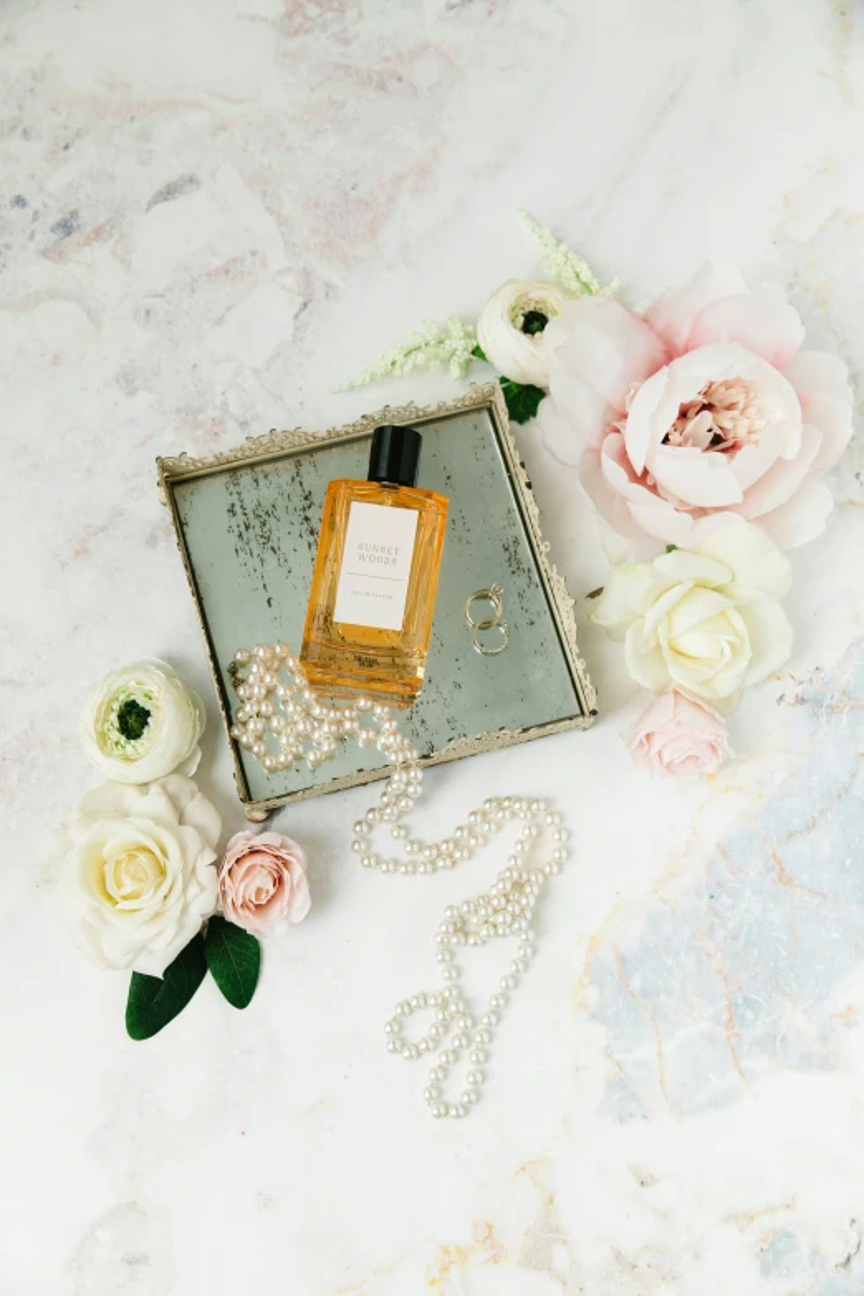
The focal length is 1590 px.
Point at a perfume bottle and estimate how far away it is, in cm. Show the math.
Position in the image: (374, 578)
Endpoints: (358, 691), (398, 429)
Size in pixels = sqrt((398 - 358)^2 + (691 - 429)^2) = 265 px
Physical size: about 13.2 cm
Distance from the camera = focal length * physical size / size in pixels = 1590 * 13.2 / 265 = 79.2 cm
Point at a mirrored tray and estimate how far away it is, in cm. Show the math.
Position in the image: (482, 548)
Endpoints: (161, 482), (591, 687)
Size in pixels = sqrt((591 - 161)^2 + (687 - 482)^2) = 476 px
Physical size: about 25.1 cm
Distance from the camera = focal length * physical size / size in pixels = 1590 * 25.1 / 476 = 83.8 cm
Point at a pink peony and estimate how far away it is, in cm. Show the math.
Position in the image: (696, 411)
Endpoints: (550, 364), (838, 454)
Size in pixels = sqrt((838 - 550)^2 + (454 - 364)^2) = 302 px
Physical size: about 14.8 cm
Distance from the camera = focal length * physical size / size in pixels = 1590 * 14.8 / 302 = 77.9 cm
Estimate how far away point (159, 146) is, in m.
0.906
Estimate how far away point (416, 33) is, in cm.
91.1
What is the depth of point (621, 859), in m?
0.831
